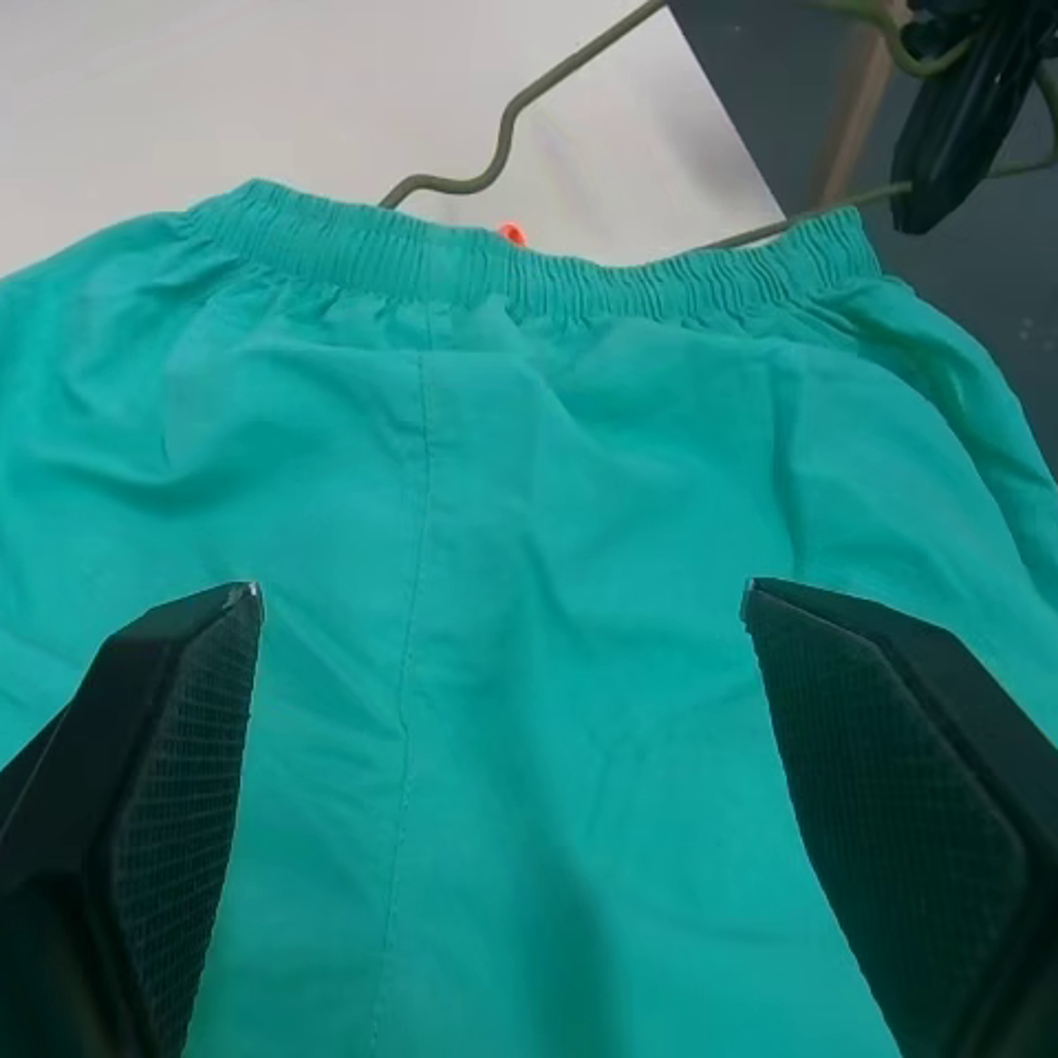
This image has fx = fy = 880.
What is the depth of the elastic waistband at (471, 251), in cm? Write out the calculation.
True size ≈ 21.5 cm
Opposite edges: (211, 239), (878, 271)
Size in the image = √((878 − 211)² + (271 − 239)²) = 668 px
Depth = focal length × true size / size in the image = 880 × 21.5 / 668 = 28.3 cm
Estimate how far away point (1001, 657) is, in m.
0.191
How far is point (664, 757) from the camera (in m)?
0.181
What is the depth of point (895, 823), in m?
0.072
